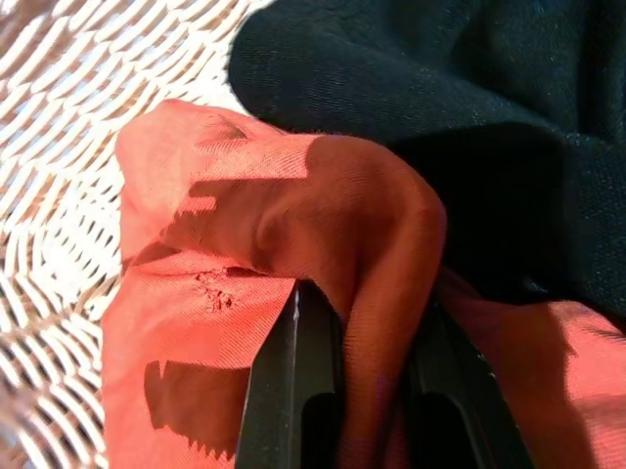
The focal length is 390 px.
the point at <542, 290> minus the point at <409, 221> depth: 23mm.
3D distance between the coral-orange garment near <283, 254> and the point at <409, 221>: 26mm.
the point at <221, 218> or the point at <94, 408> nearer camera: The point at <221, 218>.
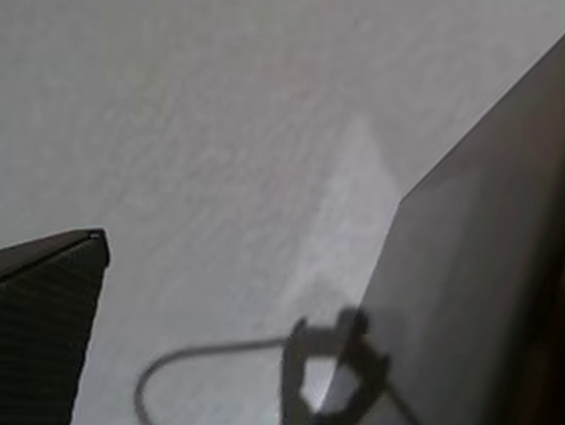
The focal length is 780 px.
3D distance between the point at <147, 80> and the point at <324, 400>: 299mm.
